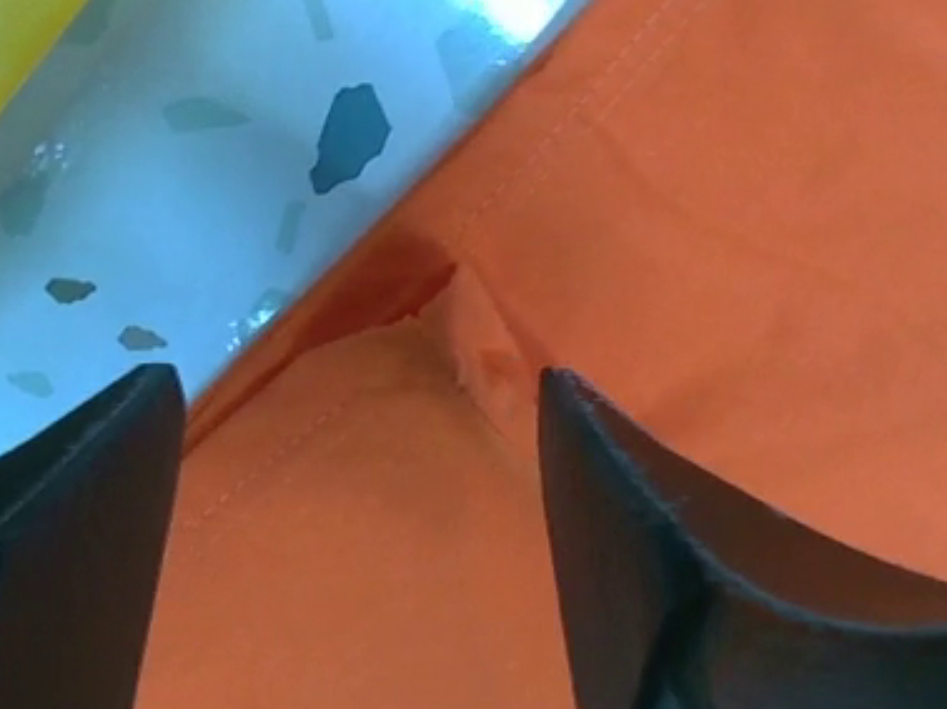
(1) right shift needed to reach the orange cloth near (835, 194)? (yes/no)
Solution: Yes
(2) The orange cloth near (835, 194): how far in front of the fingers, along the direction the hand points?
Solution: About 5.5 cm
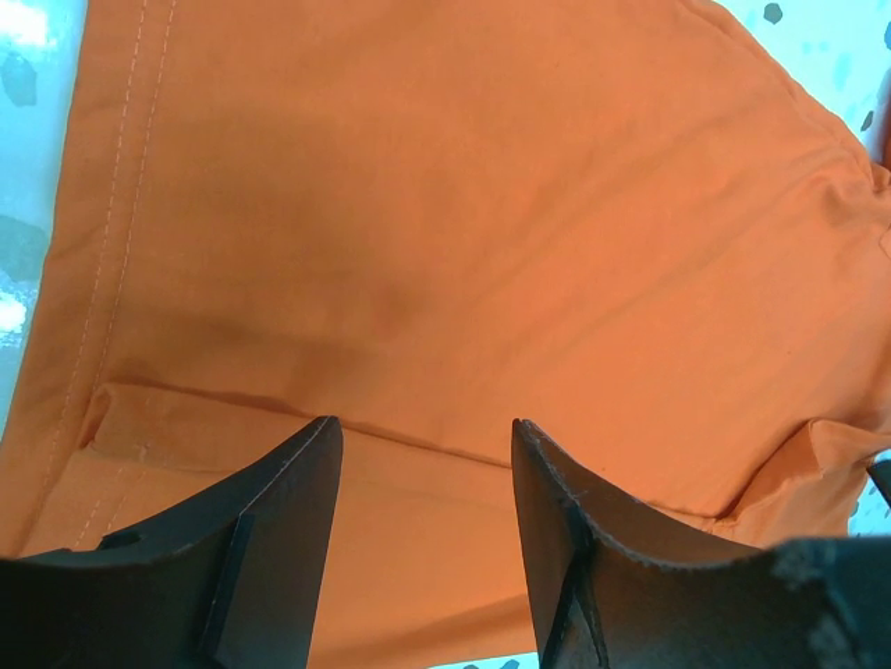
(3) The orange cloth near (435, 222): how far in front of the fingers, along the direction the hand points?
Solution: About 7.7 cm
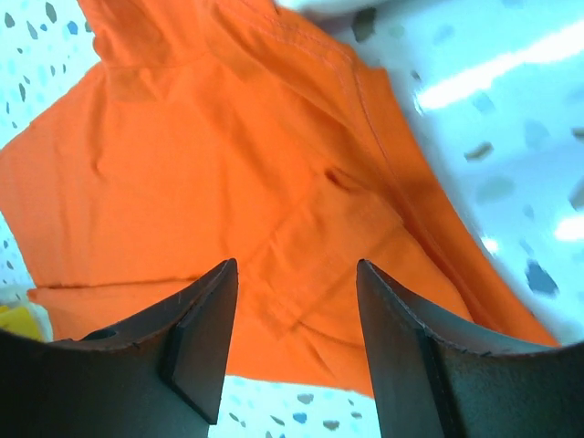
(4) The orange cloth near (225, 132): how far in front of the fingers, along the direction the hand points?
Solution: About 14.0 cm
